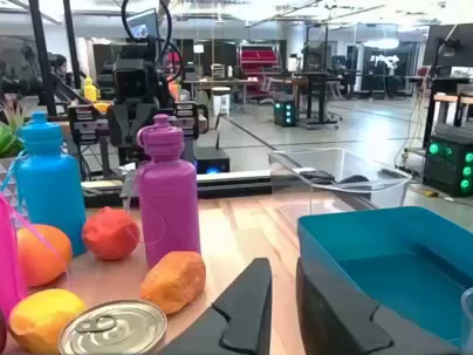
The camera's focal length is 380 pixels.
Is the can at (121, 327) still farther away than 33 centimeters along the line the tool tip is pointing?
no

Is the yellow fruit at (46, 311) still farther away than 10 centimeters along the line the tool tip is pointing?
yes

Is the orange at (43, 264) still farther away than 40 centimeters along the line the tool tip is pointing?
no

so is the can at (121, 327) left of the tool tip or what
yes

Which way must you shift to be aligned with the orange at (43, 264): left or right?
left

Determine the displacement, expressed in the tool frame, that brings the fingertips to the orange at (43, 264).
25.2 centimeters to the left; 15.9 centimeters down; 29.0 centimeters forward

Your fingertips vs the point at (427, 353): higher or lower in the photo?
higher

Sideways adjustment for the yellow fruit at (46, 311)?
19.2 centimeters to the left

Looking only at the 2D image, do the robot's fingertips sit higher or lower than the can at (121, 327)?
higher

